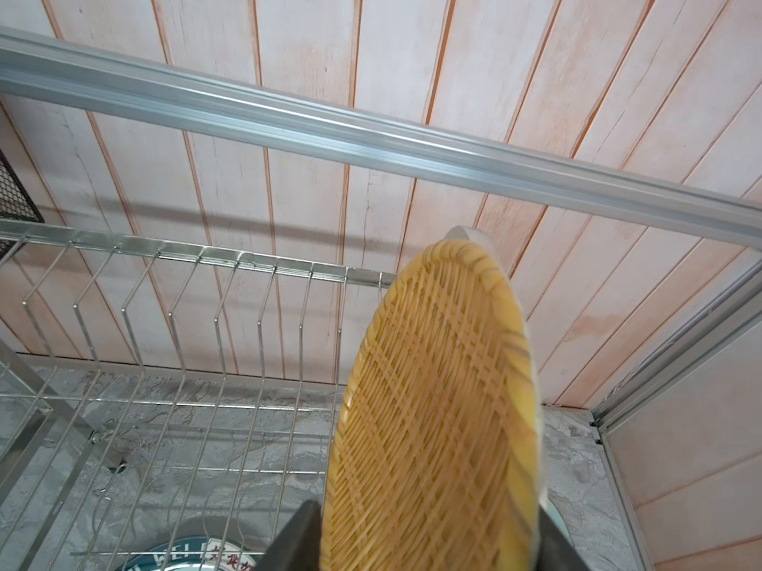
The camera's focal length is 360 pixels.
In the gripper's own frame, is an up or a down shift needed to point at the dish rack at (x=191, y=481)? down
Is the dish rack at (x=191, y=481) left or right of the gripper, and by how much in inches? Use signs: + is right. -10.4
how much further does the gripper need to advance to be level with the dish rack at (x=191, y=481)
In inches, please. 9.4
